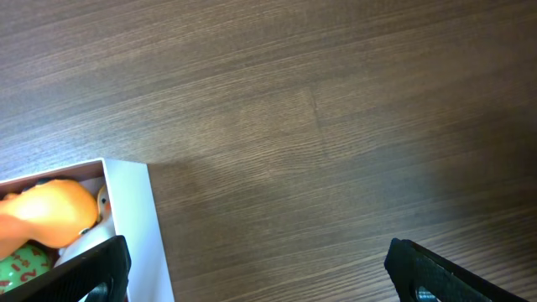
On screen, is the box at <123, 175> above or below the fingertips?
The box at <123, 175> appears above the fingertips in the camera image.
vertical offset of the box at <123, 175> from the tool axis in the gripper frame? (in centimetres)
The TCP, moving up or down in the end effector's frame to center on the box at <123, 175>, needs to go 6.5 centimetres down.
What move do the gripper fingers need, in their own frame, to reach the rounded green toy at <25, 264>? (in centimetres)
23.9 centimetres left, 14.3 centimetres down and 12.3 centimetres forward, relative to the hand.
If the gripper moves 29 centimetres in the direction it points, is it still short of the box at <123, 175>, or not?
Nope.
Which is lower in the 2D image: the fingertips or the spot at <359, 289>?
The spot at <359, 289> is lower in the 2D image.
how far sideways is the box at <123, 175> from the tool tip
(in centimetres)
For the box at <123, 175>: 14.3 centimetres left.
